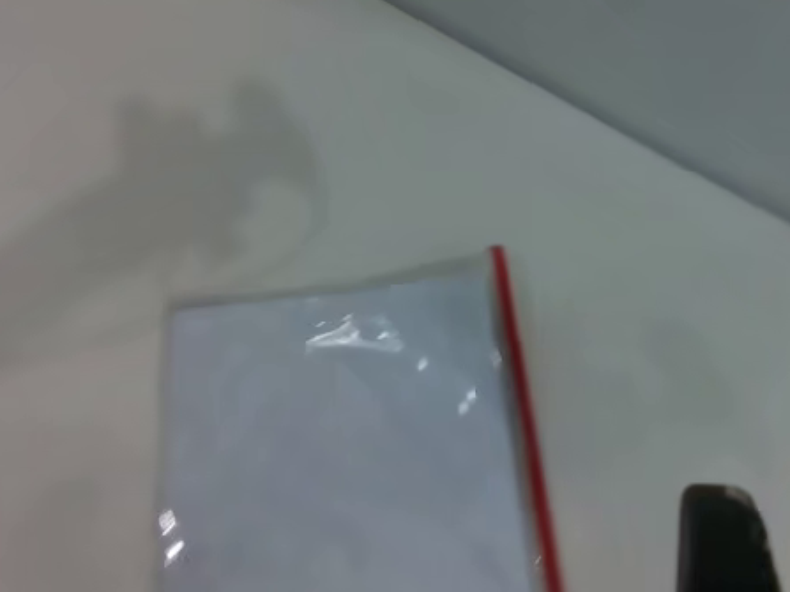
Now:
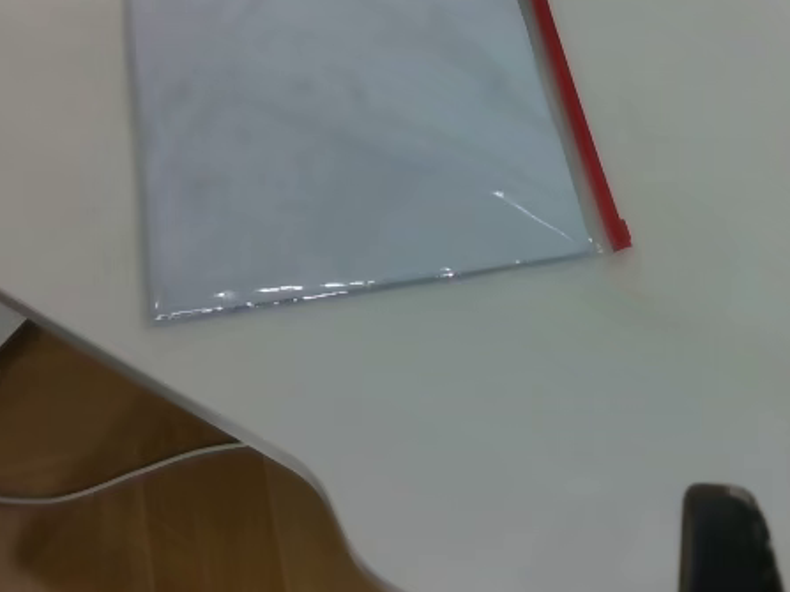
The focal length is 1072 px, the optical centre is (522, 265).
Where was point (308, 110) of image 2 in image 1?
[303, 577]
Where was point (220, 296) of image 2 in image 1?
out of view
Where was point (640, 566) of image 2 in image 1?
out of view
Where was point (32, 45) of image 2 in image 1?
[69, 499]
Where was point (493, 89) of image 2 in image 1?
[477, 556]
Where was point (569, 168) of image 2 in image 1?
out of view
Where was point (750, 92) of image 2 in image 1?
hidden
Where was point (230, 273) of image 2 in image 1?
out of view
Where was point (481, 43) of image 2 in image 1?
[471, 503]
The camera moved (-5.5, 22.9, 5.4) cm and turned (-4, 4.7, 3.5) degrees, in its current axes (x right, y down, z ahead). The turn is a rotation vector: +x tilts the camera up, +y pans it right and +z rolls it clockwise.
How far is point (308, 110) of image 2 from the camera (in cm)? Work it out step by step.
Match in image 1: (303, 577)
Lens distortion: small
Corrected for the turn = (303, 577) rotated by (4, -4.7, -3.5) degrees = (232, 518)
Shift in y = 518 - 110 = 408 px
Pixels from centre = 518 - 265 = 253 px
Depth = (focal length · move down - pixels from centre · move ahead) / shift = (1072 · 22.9 - 253 · 5.4) / 408 = (24548.8 - 1366.2) / 408 = 23182.6 / 408 = 56.8 cm
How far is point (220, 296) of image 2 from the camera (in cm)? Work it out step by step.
Match in image 1: out of view, so can't triangulate
Depth by eye ≈ 51.1 cm
